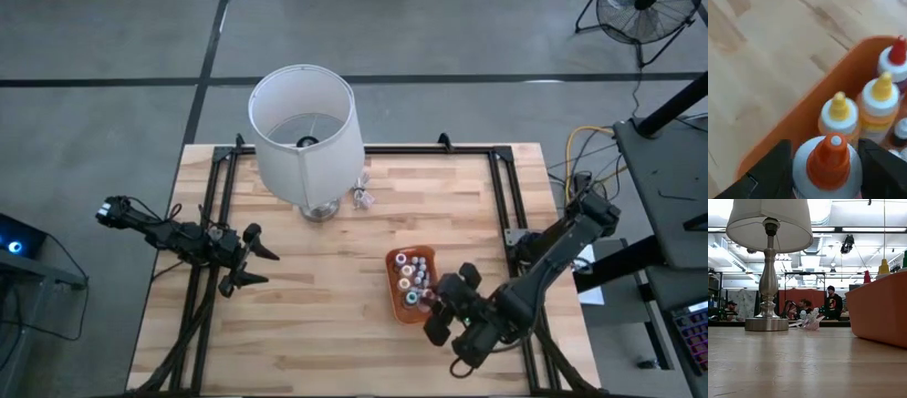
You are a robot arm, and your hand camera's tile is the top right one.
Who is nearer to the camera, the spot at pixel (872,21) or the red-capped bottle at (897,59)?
the red-capped bottle at (897,59)
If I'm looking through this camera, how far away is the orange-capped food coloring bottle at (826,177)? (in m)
0.090m
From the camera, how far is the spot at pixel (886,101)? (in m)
0.201m
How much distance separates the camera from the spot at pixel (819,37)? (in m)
0.362m
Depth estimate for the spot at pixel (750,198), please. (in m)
0.061m
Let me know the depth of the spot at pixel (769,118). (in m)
0.313m
